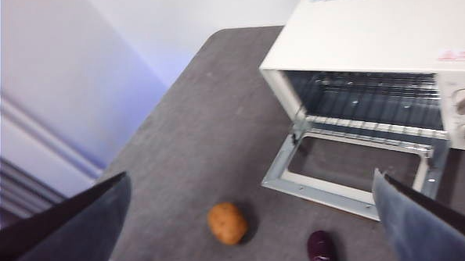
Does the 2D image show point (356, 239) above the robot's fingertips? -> no
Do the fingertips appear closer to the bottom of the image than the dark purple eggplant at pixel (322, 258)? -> no
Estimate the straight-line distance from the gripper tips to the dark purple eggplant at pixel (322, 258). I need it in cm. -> 5.9
